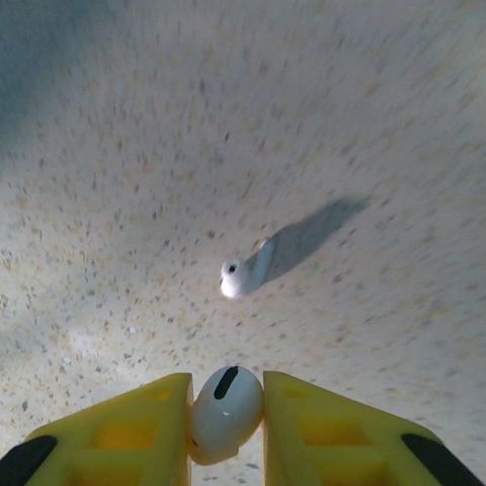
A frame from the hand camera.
### how long the small smooth white earbud near column 229, row 405 in real life
Give it in m.
approximately 0.022 meters

### need width of the small smooth white earbud near column 229, row 405
Give it in m.
approximately 0.014 meters

### Estimate how far from the lens the small smooth white earbud near column 229, row 405 is. Give it in m.
approximately 0.084 meters

